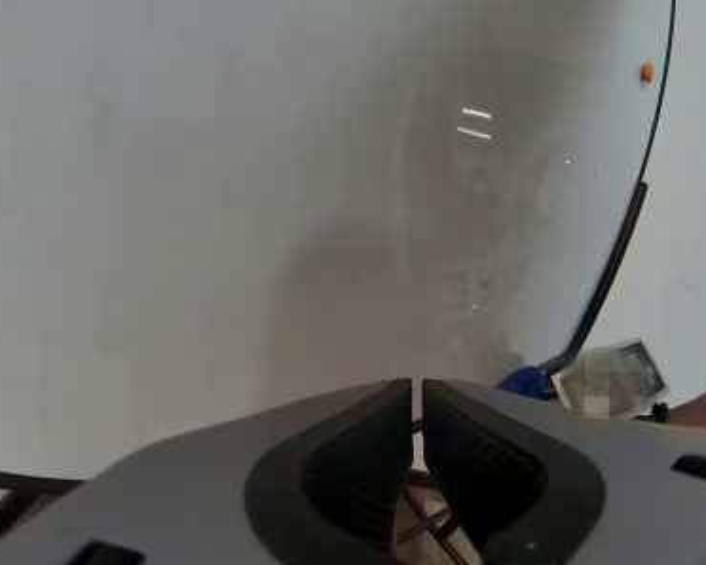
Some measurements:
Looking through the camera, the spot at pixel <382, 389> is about ten centimetres away.
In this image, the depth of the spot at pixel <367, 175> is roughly fourteen centimetres.
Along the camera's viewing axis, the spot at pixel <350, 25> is ten centimetres out.
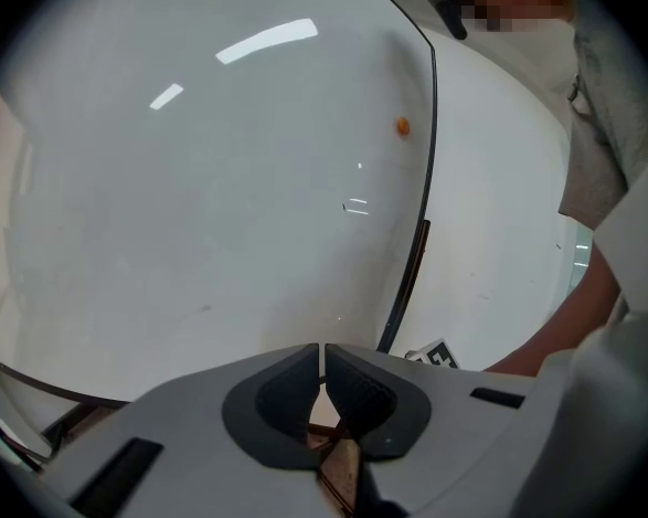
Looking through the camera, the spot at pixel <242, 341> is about sixteen centimetres away.
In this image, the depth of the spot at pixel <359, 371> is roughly seven centimetres.
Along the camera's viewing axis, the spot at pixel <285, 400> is seven centimetres out.
